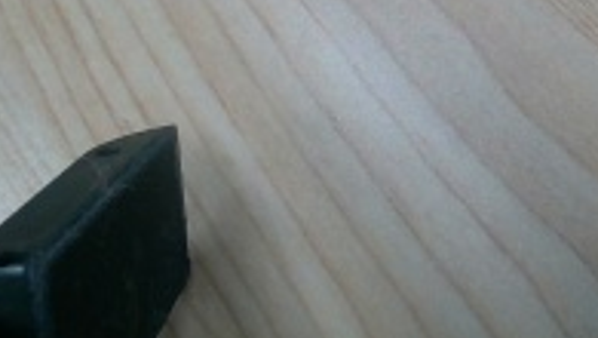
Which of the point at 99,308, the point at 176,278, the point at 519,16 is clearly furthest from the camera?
the point at 519,16

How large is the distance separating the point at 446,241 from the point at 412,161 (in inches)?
0.57

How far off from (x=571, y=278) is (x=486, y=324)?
1.5 cm

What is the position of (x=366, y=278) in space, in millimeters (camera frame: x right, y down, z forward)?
(10, 16, 101)

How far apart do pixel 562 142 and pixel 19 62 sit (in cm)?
9.7

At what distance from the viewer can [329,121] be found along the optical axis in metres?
0.113

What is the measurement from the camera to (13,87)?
0.404ft

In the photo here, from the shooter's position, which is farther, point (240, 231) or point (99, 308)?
point (240, 231)

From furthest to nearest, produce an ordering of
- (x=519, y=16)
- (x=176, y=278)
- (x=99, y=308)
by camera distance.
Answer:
(x=519, y=16), (x=176, y=278), (x=99, y=308)

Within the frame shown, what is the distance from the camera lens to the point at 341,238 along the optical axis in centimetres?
10.4

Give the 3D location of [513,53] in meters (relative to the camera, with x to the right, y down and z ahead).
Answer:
(0.038, -0.020, 0.114)

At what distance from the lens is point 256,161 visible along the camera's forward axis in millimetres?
111

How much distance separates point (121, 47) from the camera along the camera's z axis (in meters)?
0.124

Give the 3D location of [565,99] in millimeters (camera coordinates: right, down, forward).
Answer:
(46, -12, 109)

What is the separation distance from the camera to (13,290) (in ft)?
0.213

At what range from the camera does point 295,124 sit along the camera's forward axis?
11.3 cm

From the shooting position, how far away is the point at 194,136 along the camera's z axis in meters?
0.115

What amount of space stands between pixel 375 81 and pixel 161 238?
0.158ft

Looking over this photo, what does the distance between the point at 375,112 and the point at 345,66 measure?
0.011 m

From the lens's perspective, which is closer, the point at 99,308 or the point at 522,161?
the point at 99,308

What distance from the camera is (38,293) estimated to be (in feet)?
0.213

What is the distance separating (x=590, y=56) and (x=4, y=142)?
10.2 centimetres

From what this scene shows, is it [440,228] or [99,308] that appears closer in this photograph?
[99,308]
